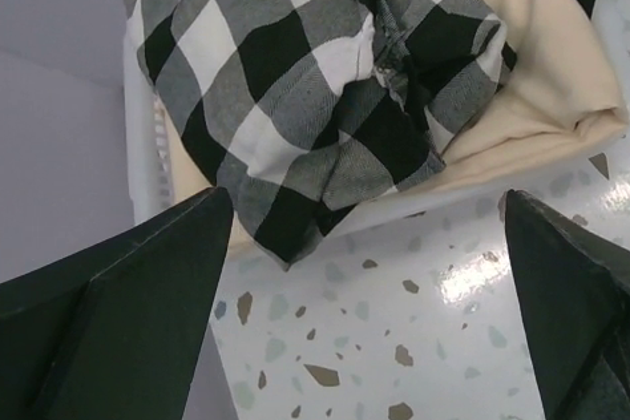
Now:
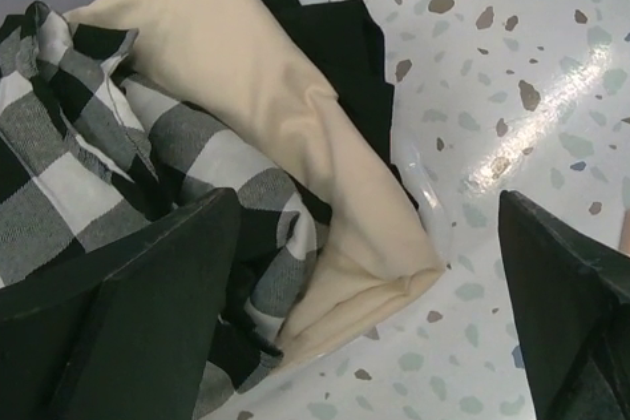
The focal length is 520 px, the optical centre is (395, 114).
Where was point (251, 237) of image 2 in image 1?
[448, 39]
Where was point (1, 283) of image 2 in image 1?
[230, 35]
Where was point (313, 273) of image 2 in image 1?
[488, 104]
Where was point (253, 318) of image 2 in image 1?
[428, 121]
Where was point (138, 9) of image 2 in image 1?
out of view
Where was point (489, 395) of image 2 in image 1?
hidden
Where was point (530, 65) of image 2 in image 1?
out of view
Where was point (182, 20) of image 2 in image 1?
out of view
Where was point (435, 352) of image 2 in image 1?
hidden
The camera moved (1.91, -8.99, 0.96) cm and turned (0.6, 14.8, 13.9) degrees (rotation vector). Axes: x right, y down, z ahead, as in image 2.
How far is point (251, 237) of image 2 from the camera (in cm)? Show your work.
In image 1: (448, 39)
Lens distortion: small
With the camera's turn undone = (448, 39) rotated by (-0.6, -14.8, -13.9) degrees = (295, 49)
Parallax in y = 49 - 237 = -188 px
Pixels from centre = 49 - 114 = -65 px
Depth = (focal length × move down - pixels from centre × move ahead) / parallax = (520 × (-8.99) - (-65) × 0.96) / (-188) = (-4674.8 - (-62.4)) / (-188) = -4612.4 / (-188) = 24.5 cm
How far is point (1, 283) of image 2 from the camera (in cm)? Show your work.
In image 1: (230, 35)
Lens distortion: small
With the camera's turn undone = (230, 35) rotated by (-0.6, -14.8, -13.9) degrees = (50, 96)
Parallax in y = 96 - 283 = -187 px
Pixels from centre = 96 - 114 = -18 px
Depth = (focal length × move down - pixels from centre × move ahead) / parallax = (520 × (-8.99) - (-18) × 0.96) / (-187) = (-4674.8 - (-17.28)) / (-187) = -4657.52 / (-187) = 24.9 cm
